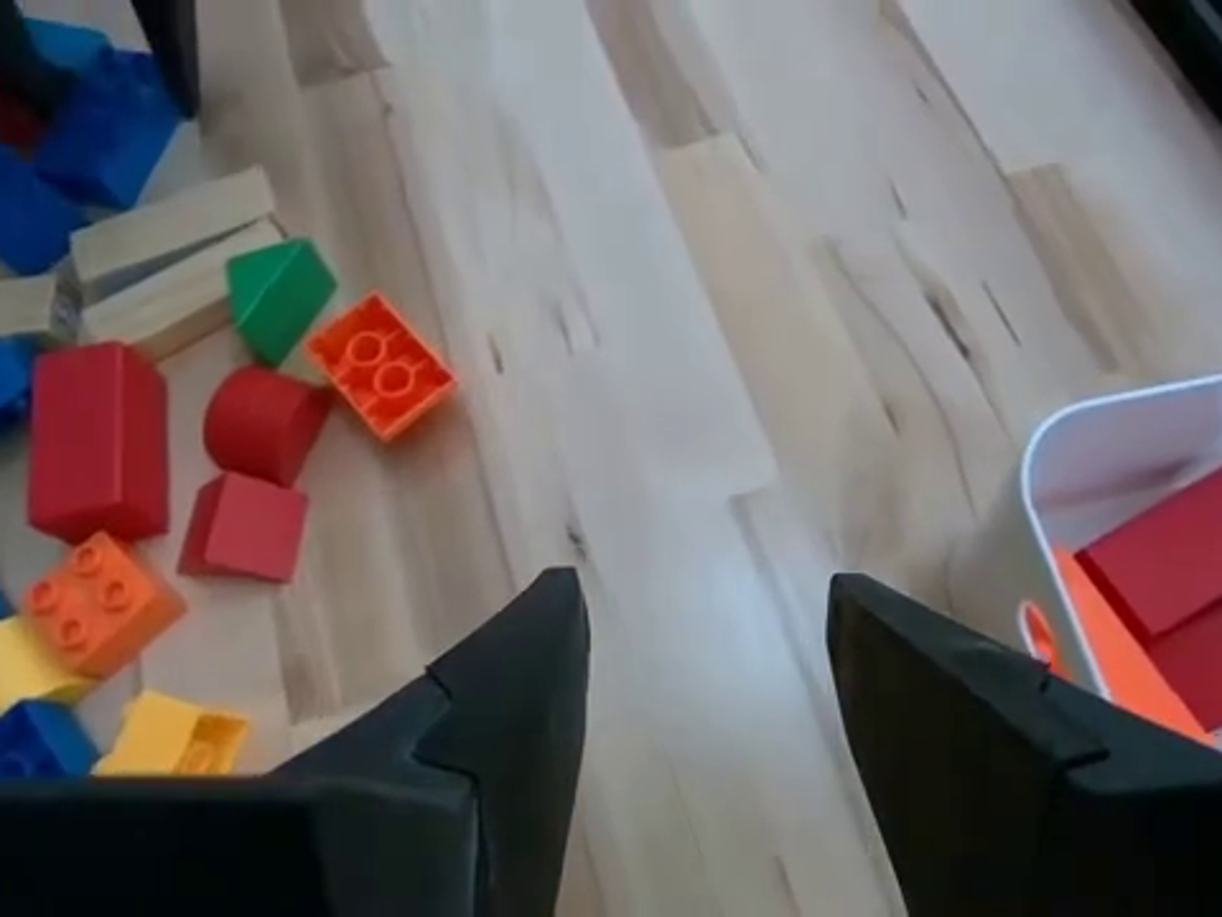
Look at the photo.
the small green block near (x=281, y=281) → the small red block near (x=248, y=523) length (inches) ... 3
